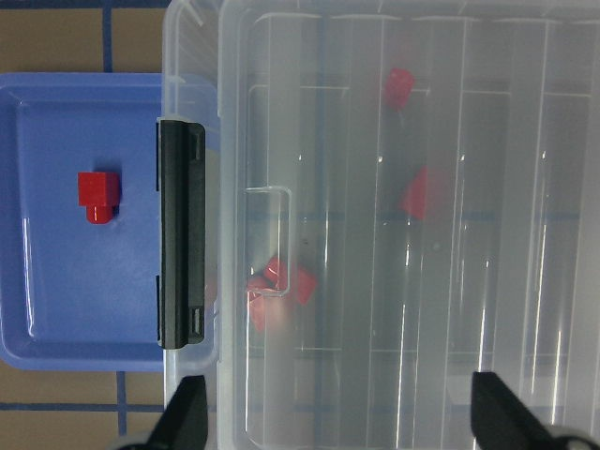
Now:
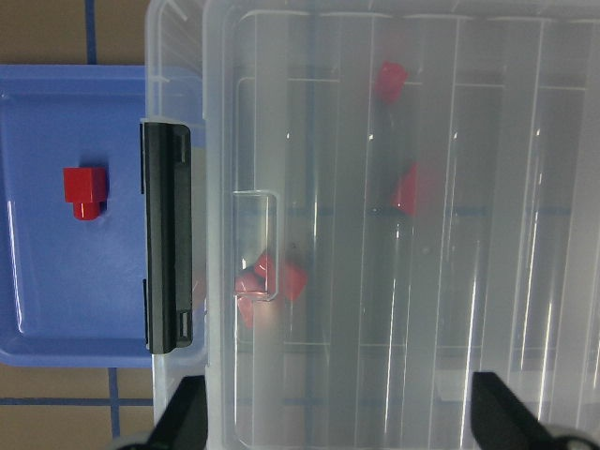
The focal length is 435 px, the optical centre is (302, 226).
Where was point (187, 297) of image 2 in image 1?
[200, 293]
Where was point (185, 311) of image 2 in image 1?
[197, 307]
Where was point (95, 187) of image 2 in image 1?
[108, 191]
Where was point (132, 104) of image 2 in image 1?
[147, 111]
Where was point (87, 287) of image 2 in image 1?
[98, 291]
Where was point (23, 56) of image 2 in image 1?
[42, 65]
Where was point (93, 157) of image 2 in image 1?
[107, 163]
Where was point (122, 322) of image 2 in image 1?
[131, 327]
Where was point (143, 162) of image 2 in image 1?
[159, 159]
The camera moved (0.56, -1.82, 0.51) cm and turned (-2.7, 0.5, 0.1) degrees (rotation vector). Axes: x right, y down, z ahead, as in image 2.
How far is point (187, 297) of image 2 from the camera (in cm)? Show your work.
In image 1: (200, 293)
Lens distortion: small
With the camera's turn undone = (200, 293) rotated by (2.7, -0.5, -0.1) degrees = (197, 272)
Parallax in y = 272 - 297 = -25 px
Pixels from centre = 272 - 226 = 46 px
Depth = (focal length × move down - pixels from centre × move ahead) / parallax = (435 × (-1.82) - 46 × 0.51) / (-25) = (-791.7 - 23.46) / (-25) = -815.16 / (-25) = 32.6 cm
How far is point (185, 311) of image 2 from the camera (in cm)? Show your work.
In image 1: (197, 307)
Lens distortion: small
With the camera's turn undone = (197, 307) rotated by (2.7, -0.5, -0.1) degrees = (194, 286)
Parallax in y = 286 - 311 = -25 px
Pixels from centre = 286 - 226 = 60 px
Depth = (focal length × move down - pixels from centre × move ahead) / parallax = (435 × (-1.82) - 60 × 0.51) / (-25) = (-791.7 - 30.6) / (-25) = -822.3 / (-25) = 32.9 cm
